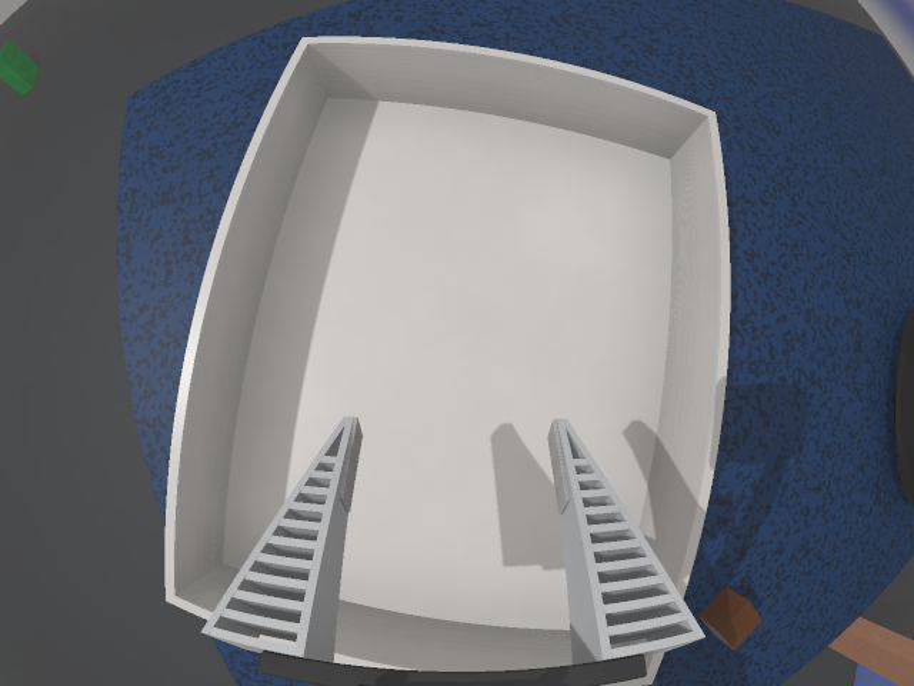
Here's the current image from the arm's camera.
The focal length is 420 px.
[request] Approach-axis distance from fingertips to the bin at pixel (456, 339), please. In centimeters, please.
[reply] 7.9 cm
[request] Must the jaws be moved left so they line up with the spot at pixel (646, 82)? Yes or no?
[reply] no
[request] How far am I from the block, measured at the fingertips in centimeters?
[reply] 21.4 cm
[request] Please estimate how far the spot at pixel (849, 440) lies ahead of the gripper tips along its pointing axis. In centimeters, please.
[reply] 3.0 cm
